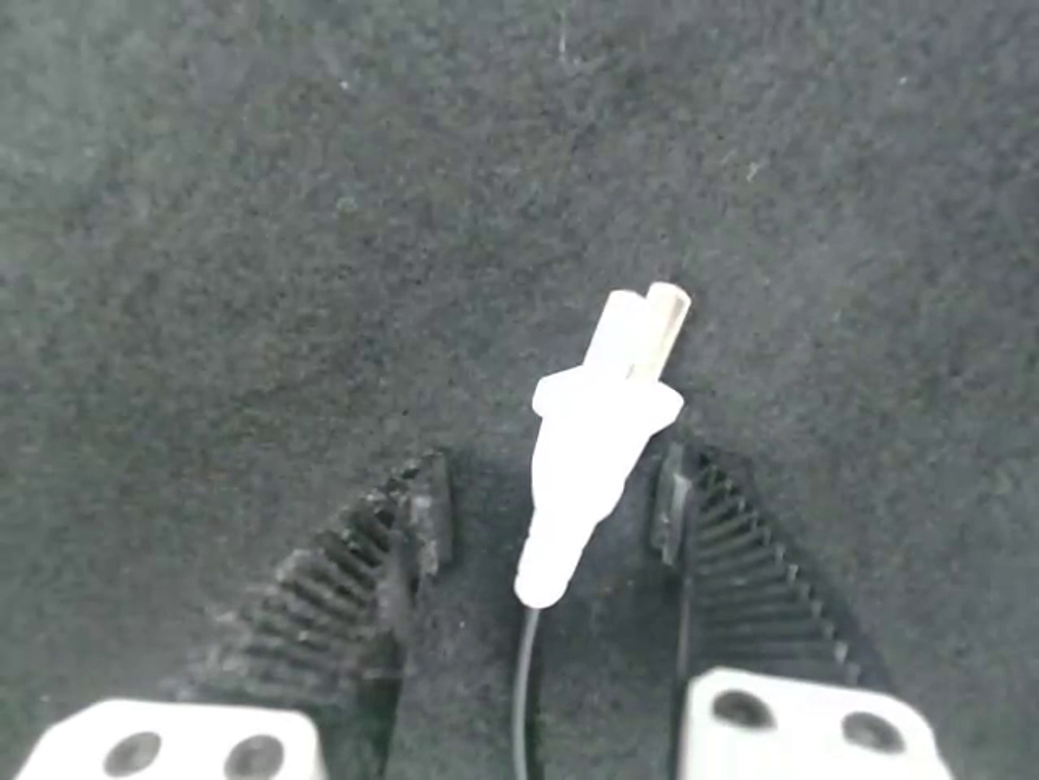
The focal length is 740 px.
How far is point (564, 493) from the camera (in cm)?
11.0
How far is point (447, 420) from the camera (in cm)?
11.8
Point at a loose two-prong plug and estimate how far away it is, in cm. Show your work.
Position in the image: (599, 426)
Endpoints: (533, 401), (634, 467)
Apparent size = √((634 − 533)² + (467 − 401)²) = 121 px
Real size ≈ 1.8 cm
Depth = focal length × real size ÷ apparent size = 740 × 1.8 ÷ 121 = 11.0 cm
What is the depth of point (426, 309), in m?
0.113
